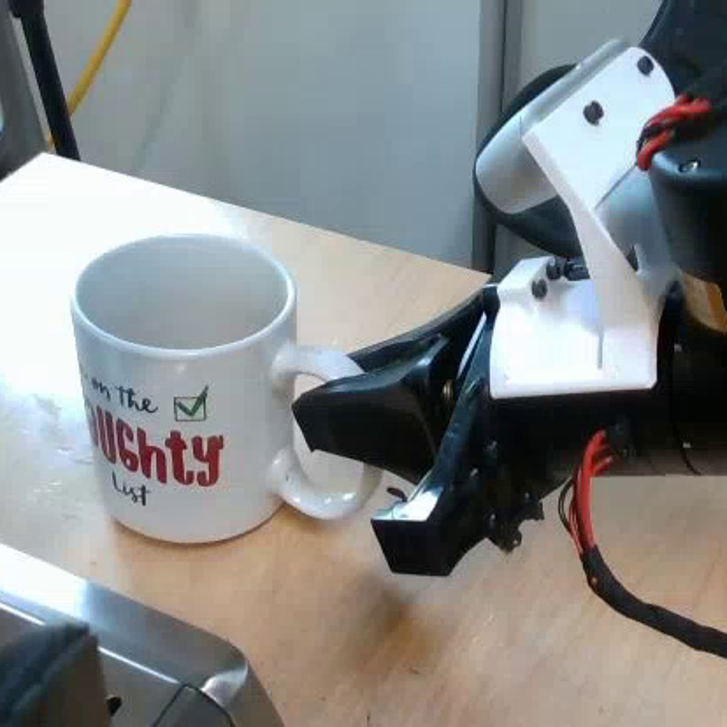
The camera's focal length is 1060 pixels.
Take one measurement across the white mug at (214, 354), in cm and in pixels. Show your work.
Physical size ≈ 11.7 cm
Edges: (192, 233), (248, 530)
Apparent size = √((248 - 192)² + (530 - 233)²) = 302 px
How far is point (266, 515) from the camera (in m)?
0.429
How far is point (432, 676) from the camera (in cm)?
38.3
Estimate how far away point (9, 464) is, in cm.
46.0
